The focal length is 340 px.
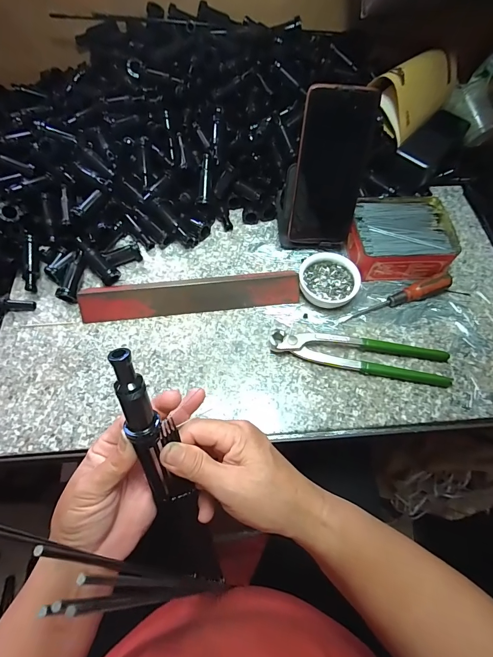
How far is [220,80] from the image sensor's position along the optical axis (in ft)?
1.60

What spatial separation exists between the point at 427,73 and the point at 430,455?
76.4cm

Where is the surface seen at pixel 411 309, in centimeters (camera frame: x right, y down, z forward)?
(20.5, -2.3, 42.6)

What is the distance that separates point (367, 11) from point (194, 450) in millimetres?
565

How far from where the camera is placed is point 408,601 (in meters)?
0.24

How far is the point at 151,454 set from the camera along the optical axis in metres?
0.24

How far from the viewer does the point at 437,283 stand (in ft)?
1.38

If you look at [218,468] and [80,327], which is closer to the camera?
[218,468]

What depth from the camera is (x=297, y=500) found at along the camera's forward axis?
9.44 inches

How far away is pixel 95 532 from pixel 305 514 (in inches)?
5.89

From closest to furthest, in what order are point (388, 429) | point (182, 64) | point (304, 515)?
point (304, 515)
point (388, 429)
point (182, 64)

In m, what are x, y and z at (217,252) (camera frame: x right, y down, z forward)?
(-0.039, -0.103, 0.466)

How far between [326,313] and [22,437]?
14.13 inches

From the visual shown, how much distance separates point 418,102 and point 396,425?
47.0 centimetres

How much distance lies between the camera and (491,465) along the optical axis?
746 mm

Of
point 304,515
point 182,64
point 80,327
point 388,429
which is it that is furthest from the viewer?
point 182,64

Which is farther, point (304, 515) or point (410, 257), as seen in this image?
point (410, 257)

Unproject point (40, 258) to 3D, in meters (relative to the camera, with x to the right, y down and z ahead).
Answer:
(-0.263, -0.090, 0.438)

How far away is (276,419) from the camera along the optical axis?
0.36 metres

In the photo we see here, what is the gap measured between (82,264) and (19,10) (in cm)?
43.7

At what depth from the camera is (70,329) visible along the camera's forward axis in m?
0.41

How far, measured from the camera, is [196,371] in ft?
1.26

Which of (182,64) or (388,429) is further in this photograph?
(182,64)
